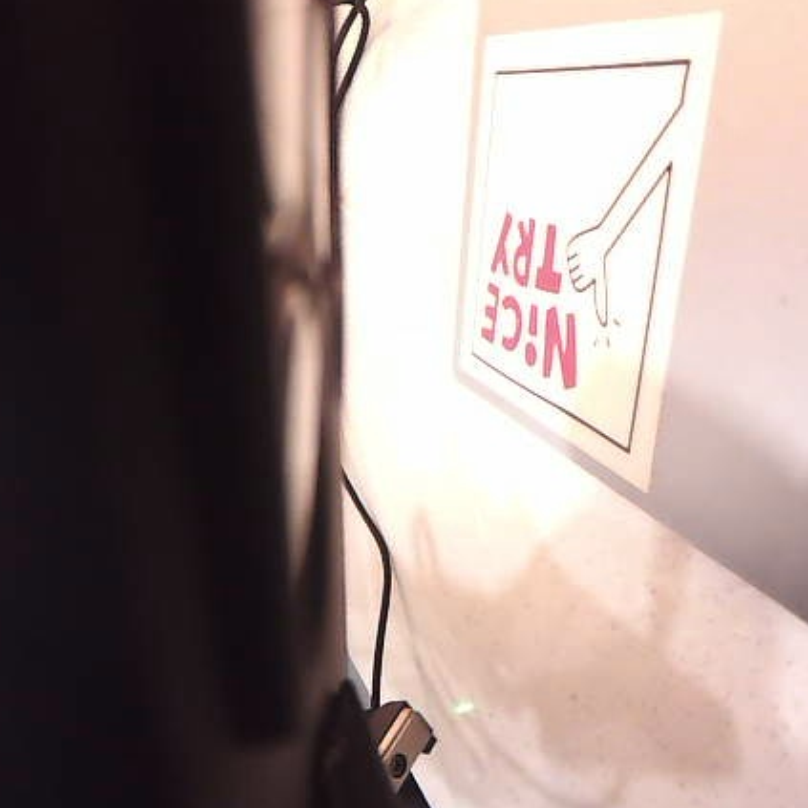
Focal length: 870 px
Query: How far is the red-lettered sticker at [568, 235] from where the picture was taken? A rough figure will do. Tell me briefly.
Result: Roughly 0.20 m.
Query: Where does the red-lettered sticker at [568, 235] sit laterally compared with the fingertips? A rough figure will do. Tell me briefly.
Result: Close to 0.05 m right.
